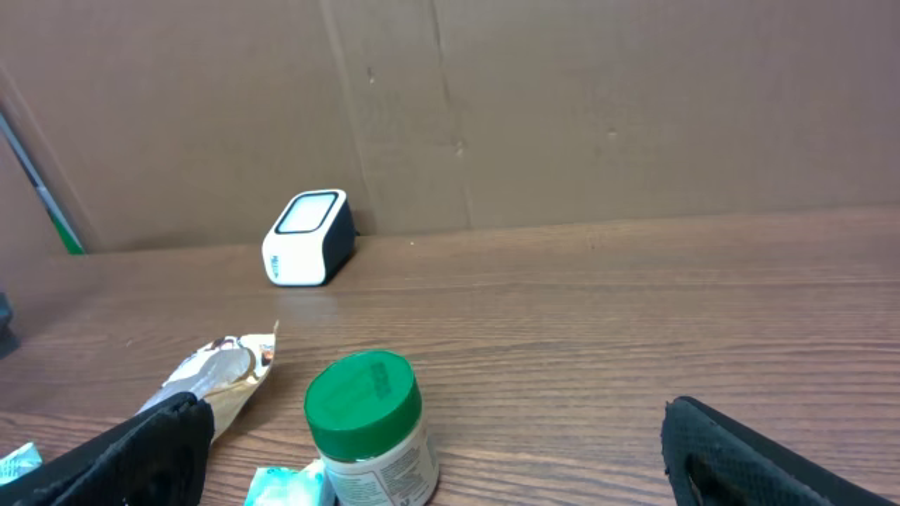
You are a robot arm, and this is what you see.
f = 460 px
In millimetres, what is the displacement from the camera's optical center to the jar? Use the axes x right, y up, z backward.
(-47, -83, -257)
what's the x/y/z offset of the teal packet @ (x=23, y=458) from the fingertips in millimetres? camera axes: x right, y up, z backward
(-328, -127, -257)
